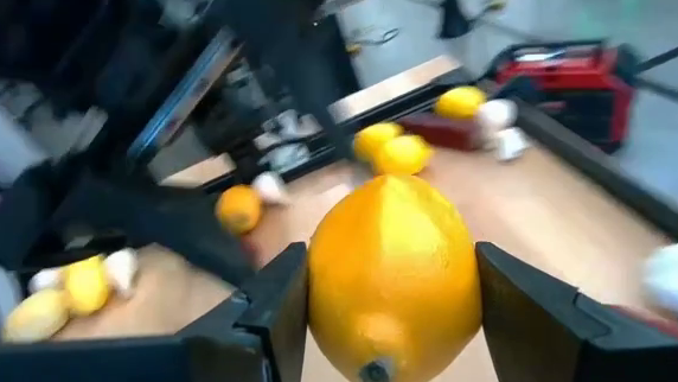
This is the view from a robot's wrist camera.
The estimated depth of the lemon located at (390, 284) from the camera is 9 cm.
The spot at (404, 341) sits 9 cm from the camera.
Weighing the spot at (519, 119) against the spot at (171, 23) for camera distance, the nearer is the spot at (171, 23).
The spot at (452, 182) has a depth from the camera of 48 cm.
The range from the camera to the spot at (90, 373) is 4 cm.
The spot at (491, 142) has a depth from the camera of 49 cm.
